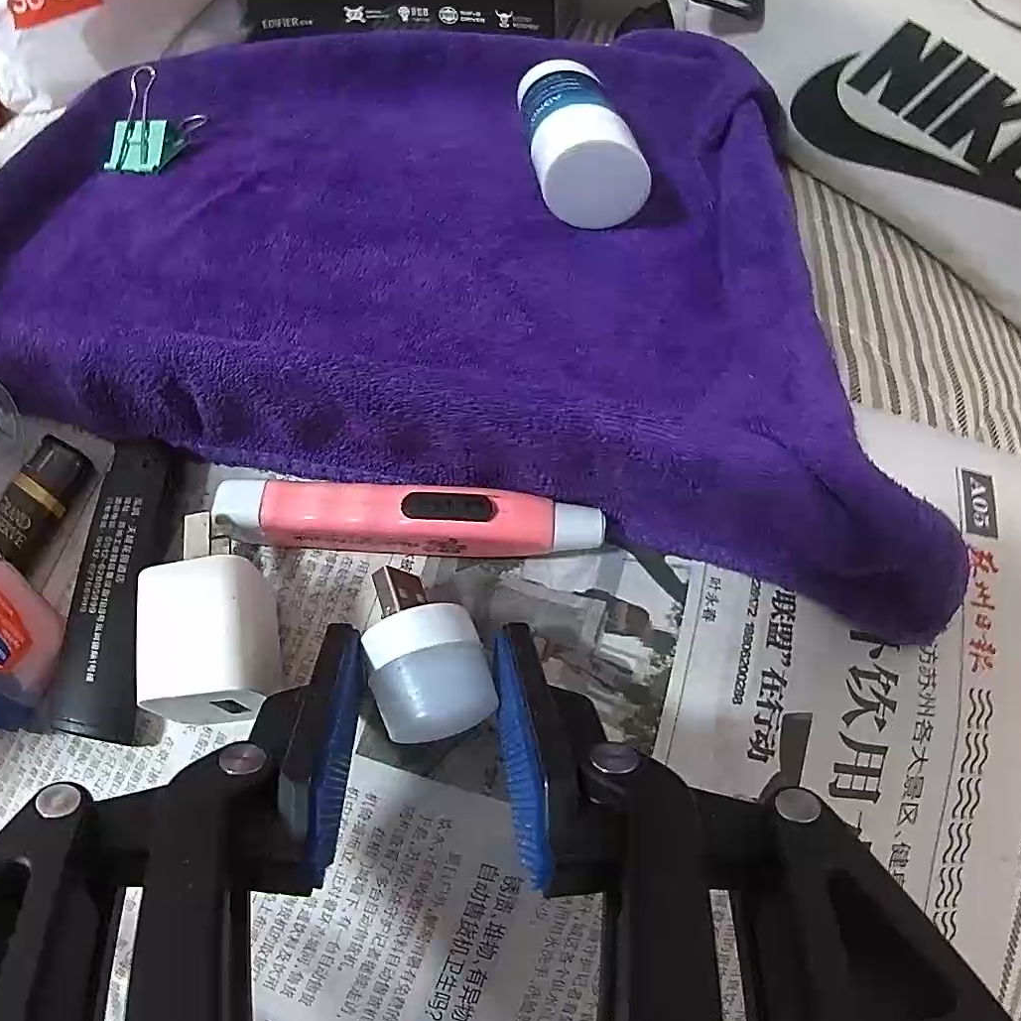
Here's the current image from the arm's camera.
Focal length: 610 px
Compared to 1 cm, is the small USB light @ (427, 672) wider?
yep

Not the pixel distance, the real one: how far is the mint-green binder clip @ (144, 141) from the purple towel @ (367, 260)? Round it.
15 cm

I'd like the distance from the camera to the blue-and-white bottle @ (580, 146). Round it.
16 cm

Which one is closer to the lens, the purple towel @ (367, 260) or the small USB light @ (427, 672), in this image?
the small USB light

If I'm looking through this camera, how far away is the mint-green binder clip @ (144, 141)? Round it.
23 cm

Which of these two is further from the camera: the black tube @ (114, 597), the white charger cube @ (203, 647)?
the black tube

